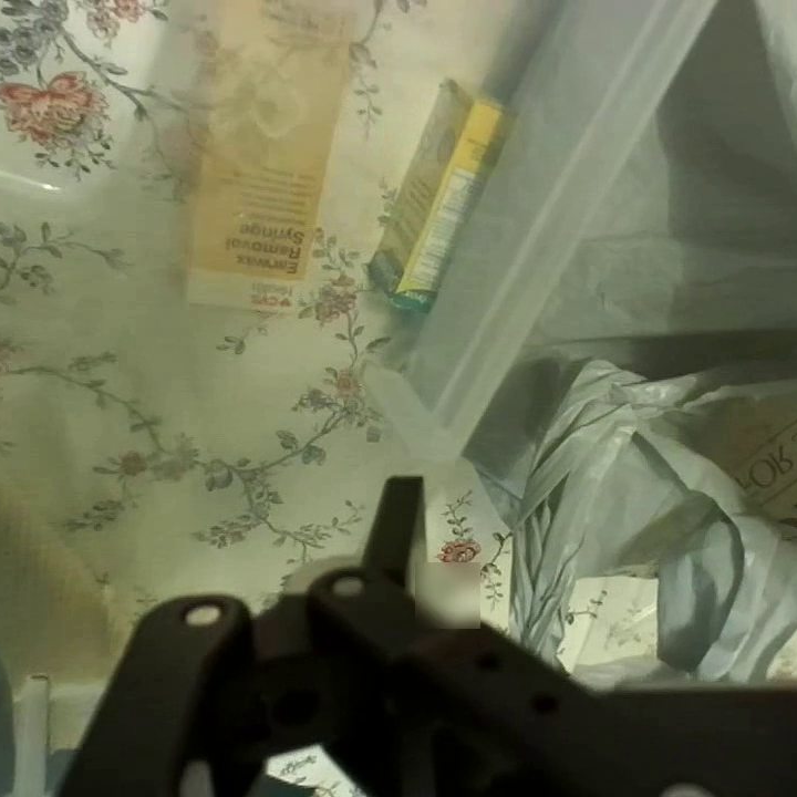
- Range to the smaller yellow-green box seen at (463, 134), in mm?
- I'd estimate 364 millimetres.
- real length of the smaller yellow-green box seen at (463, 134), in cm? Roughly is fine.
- I'd put the smaller yellow-green box seen at (463, 134) at 10 centimetres.
